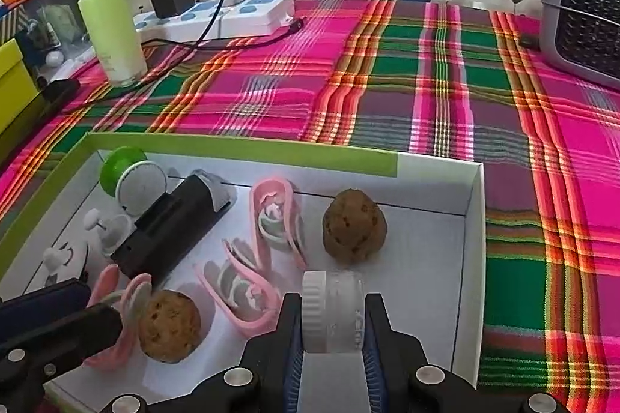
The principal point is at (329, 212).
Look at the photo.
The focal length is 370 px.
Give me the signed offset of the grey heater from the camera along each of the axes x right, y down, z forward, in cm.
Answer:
(21.8, -16.6, 19.1)
